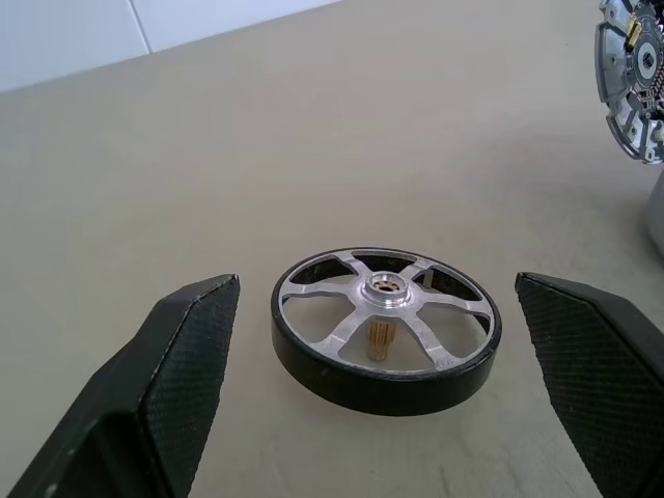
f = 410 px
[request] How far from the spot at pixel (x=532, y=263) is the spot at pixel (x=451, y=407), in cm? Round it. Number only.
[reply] 9
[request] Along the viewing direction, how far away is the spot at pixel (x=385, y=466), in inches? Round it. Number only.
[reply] 5
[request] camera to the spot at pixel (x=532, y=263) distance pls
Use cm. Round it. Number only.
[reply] 19
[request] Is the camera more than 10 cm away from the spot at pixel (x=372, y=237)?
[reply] Yes
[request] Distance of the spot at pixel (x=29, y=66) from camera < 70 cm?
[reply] Yes
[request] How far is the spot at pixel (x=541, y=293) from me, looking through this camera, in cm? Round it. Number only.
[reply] 9
